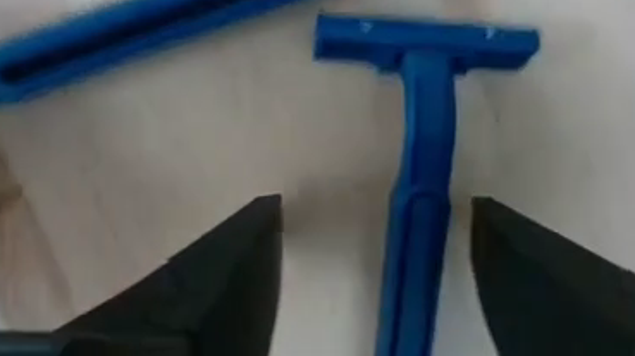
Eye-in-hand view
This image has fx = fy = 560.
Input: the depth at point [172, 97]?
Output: 4.0 in
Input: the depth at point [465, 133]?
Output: 4.4 in
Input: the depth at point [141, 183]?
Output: 4.3 in
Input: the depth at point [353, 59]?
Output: 3.9 in
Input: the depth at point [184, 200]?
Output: 4.3 in
